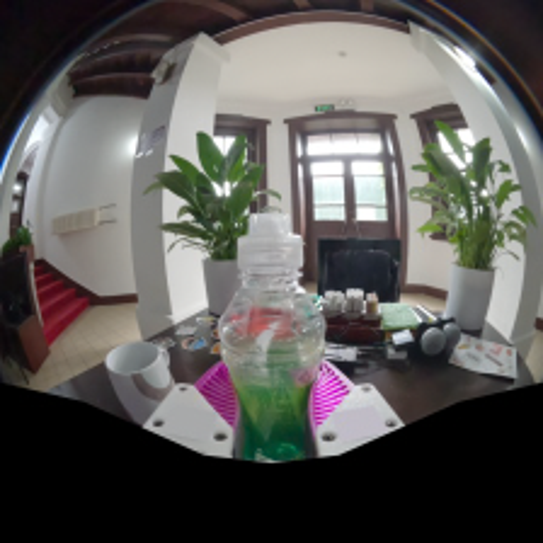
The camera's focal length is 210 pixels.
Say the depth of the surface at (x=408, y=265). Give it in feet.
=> 9.1 ft
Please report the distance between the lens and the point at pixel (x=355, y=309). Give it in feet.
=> 1.5 ft
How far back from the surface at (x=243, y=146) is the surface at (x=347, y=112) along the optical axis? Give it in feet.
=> 6.7 ft
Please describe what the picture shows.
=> The picture shows a fisheye view of a clear bottle holding green liquid in front of a dark table with a white mug and assorted items, with two potted plants, a wooden door and a red staircase in the background.
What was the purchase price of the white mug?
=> The price of the mug cannot be determined from the photo.
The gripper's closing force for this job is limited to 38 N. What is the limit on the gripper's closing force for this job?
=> The closing force is limited to 38 N.
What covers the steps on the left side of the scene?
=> A red carpet.
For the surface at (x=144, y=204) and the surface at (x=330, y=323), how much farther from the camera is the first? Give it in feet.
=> 2.2 ft
